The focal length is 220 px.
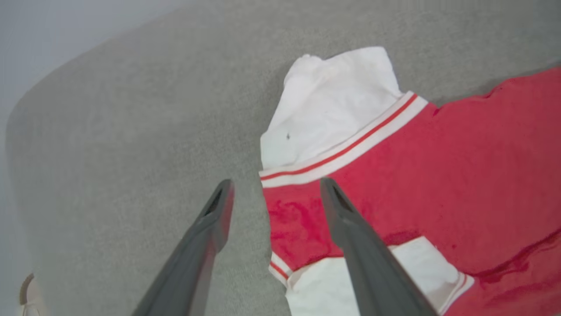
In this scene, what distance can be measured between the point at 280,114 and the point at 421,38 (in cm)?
16.7

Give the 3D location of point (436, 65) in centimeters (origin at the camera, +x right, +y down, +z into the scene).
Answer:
(15.7, -8.4, 21.3)

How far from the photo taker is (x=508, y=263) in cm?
18.7

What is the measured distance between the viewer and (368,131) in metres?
0.209

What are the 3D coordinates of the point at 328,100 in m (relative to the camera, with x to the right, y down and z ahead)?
(0.047, -0.046, 0.206)

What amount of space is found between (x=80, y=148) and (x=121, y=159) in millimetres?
69

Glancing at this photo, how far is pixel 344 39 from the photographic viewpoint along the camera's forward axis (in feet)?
0.757

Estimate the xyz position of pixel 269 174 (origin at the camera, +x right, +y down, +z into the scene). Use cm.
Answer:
(-1.0, 2.4, 21.4)

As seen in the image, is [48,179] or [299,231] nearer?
[299,231]

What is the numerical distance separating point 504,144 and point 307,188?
0.618ft

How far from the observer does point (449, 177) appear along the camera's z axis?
197 mm

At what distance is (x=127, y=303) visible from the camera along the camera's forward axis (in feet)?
0.771

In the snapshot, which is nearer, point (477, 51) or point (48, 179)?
point (477, 51)

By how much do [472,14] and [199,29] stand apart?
30.4cm

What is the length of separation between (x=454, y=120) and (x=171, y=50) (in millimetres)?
317

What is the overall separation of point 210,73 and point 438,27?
250 mm

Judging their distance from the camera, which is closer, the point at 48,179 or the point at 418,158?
the point at 418,158

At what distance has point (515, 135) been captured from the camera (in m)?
0.193

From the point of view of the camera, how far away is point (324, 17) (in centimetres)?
23.9

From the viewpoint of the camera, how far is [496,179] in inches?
7.55

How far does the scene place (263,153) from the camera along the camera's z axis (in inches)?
8.52
